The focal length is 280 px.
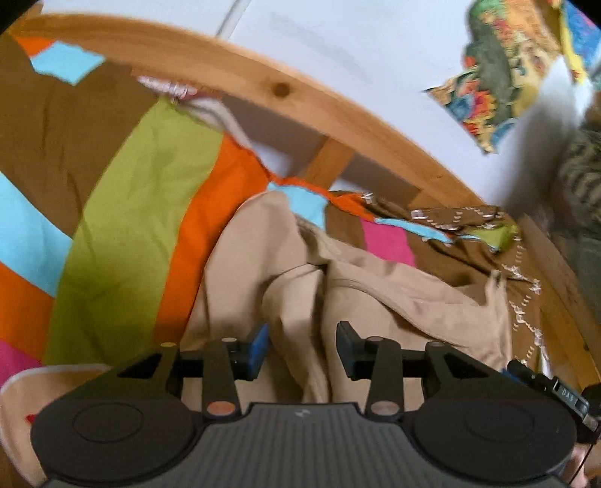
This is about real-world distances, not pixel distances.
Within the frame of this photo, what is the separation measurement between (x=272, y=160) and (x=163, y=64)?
197 millimetres

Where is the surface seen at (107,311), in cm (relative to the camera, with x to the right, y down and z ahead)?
(-13.2, 3.5, 15.1)

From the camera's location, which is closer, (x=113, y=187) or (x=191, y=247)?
(x=113, y=187)

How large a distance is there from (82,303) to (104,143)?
0.112 metres

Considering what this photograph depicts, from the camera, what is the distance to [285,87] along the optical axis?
28.6cm

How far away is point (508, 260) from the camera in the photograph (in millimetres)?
413

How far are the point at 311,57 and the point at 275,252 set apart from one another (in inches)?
11.55

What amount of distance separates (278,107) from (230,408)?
1.080 ft

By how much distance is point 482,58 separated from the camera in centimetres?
32.2

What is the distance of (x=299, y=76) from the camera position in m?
0.281

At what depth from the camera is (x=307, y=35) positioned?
0.291 m

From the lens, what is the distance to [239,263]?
219 millimetres

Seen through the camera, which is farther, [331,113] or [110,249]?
[331,113]

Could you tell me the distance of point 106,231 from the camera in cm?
15.5

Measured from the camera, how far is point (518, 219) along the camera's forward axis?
2.127 feet

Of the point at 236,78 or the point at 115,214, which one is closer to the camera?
the point at 115,214

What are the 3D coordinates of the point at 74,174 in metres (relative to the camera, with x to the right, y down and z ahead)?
(-0.153, -0.056, 0.131)
